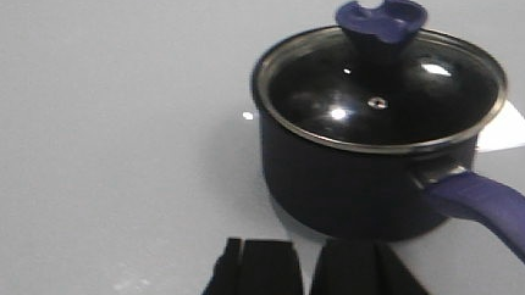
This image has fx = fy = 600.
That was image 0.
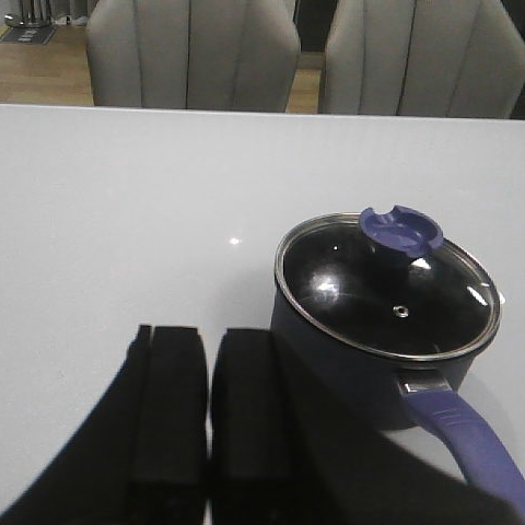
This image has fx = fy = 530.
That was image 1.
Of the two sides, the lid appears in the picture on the right.
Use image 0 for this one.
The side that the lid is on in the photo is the right.
